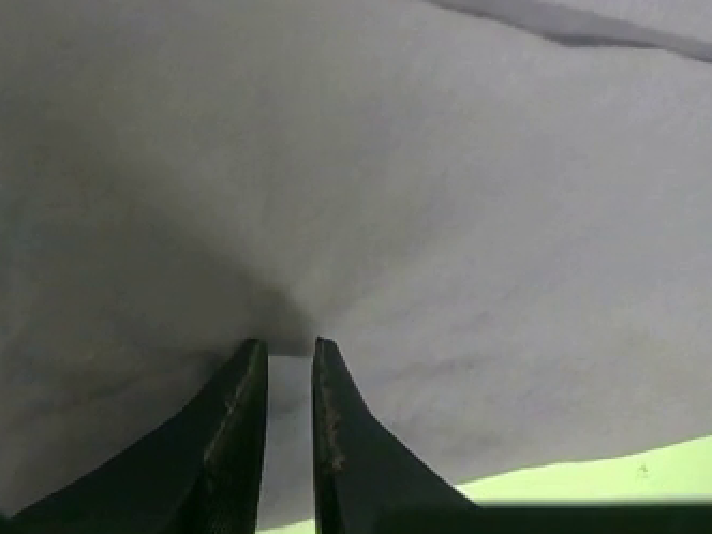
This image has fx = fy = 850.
The surface at x=672, y=436: less than 400 millimetres from camera?
yes
How much farther from the viewer is the surface at x=556, y=346 than the surface at x=348, y=219? Tell me briefly.
Estimated 49 millimetres.
i need the depth for the surface at x=595, y=393
Tell me briefly.
Somewhere near 212 millimetres.
Estimate, in the real 3D scene, the distance from the surface at x=676, y=532 to the surface at x=680, y=483. Tell me briefly.
About 264 millimetres, straight-line.
What's the 3D distance the surface at x=348, y=219 to the surface at x=595, y=393? Tell me briefly.
Somewhere around 100 millimetres.
i need the depth for the surface at x=676, y=532
Answer in a sentence.
I'd say 34 millimetres.
In this image, which is closer: the surface at x=698, y=245 or the surface at x=680, y=483? Answer in a sentence.
The surface at x=698, y=245 is closer.
